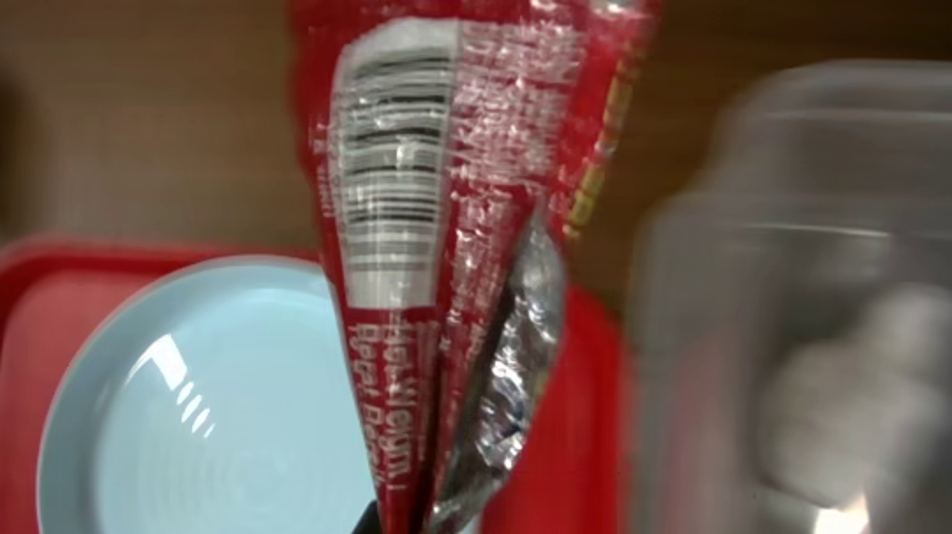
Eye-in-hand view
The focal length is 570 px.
Between the plate at (205,492) and the image centre, which has the larger pixel x-coordinate, the object or the centre?
=> the centre
Which side of the red tray at (48,289) would you tap to send it away from the middle of the picture, left or right?
=> right
Which side of the frame should the arm head for if it wants to touch the plate at (205,492): right or left?
=> left
